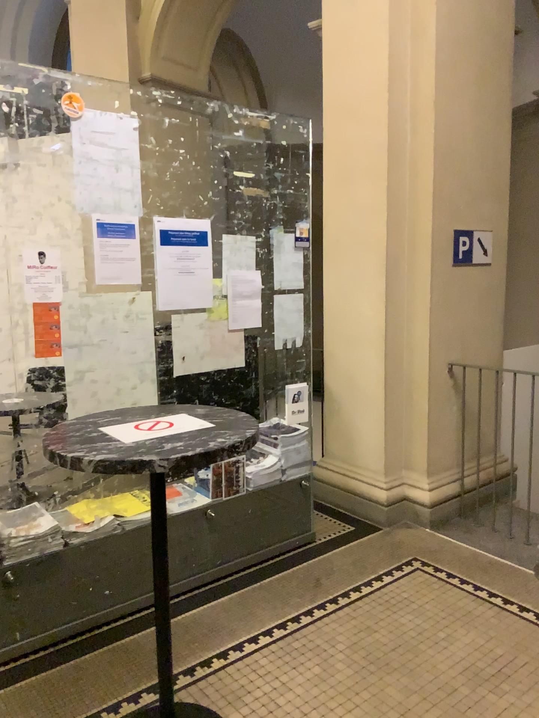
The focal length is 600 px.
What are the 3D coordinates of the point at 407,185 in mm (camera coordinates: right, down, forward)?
(842, -1008, 3611)

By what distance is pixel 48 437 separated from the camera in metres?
1.74

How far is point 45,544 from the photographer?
2.53 meters

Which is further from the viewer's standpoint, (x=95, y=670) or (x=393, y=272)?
(x=393, y=272)

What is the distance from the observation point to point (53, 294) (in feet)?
7.90

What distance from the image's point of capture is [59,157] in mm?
2396

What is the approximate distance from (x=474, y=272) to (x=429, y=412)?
0.96 meters

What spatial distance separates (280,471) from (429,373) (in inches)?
44.9

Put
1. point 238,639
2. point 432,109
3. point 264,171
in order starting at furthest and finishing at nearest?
point 432,109 > point 264,171 > point 238,639

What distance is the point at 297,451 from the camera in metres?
3.44

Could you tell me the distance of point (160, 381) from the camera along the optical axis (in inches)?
111

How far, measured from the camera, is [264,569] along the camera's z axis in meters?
3.18

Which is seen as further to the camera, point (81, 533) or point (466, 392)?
point (466, 392)

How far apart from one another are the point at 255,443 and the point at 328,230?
4.99 ft

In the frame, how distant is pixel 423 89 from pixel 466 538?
2637 mm

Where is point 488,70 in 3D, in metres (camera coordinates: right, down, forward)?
(1.39, -1.77, 3.75)

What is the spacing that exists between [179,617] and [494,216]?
3098 mm

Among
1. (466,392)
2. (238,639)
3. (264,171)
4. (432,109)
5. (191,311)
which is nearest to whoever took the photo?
(238,639)

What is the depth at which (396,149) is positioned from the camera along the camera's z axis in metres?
3.59

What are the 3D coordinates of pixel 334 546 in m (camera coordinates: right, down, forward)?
(0.38, 1.13, 3.42)

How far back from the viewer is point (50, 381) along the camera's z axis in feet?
8.09

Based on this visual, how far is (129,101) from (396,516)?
2.79 metres

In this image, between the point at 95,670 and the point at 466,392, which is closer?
the point at 95,670
